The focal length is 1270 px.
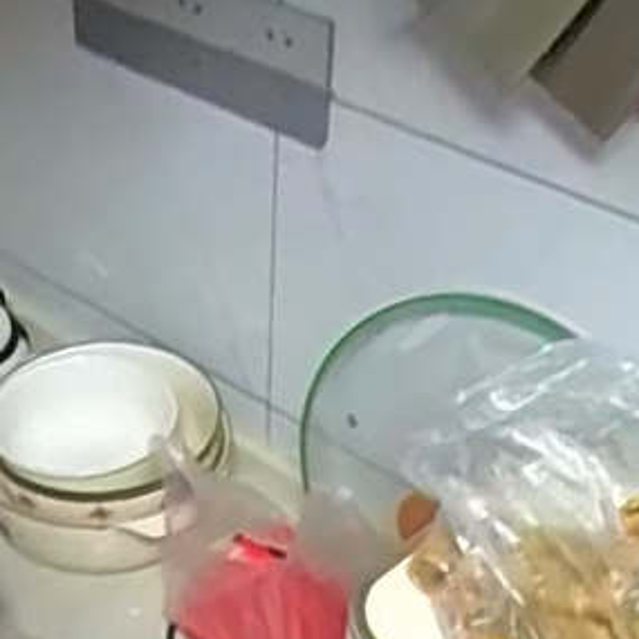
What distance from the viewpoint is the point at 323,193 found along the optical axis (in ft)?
3.258

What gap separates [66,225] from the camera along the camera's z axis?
49.57 inches

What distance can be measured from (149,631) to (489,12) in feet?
1.723

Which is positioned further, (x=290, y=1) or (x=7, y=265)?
(x=7, y=265)

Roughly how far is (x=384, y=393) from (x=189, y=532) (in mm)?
197

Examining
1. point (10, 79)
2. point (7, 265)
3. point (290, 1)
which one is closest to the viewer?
point (290, 1)

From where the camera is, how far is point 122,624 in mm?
973

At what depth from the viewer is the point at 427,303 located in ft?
3.102

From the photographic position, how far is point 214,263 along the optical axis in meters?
1.167

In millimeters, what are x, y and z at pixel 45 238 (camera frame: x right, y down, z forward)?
(-275, -81, 1281)

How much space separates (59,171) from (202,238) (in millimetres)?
163

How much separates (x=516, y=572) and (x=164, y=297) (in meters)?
0.658

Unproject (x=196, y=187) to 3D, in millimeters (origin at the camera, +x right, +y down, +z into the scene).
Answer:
(-107, -114, 1111)

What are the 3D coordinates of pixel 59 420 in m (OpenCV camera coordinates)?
(-0.235, 0.091, 1.139)

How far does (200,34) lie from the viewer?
95.3 cm

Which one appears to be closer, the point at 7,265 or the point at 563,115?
the point at 563,115

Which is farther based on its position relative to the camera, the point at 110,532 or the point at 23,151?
the point at 23,151

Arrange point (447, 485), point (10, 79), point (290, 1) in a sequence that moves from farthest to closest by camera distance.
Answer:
point (10, 79) > point (290, 1) > point (447, 485)

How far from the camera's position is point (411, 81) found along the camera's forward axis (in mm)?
864

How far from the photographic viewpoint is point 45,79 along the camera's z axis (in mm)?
1108

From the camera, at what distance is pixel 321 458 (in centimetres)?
103.5

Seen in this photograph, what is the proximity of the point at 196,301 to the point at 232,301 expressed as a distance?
0.054 metres

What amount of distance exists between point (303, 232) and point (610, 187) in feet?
0.984
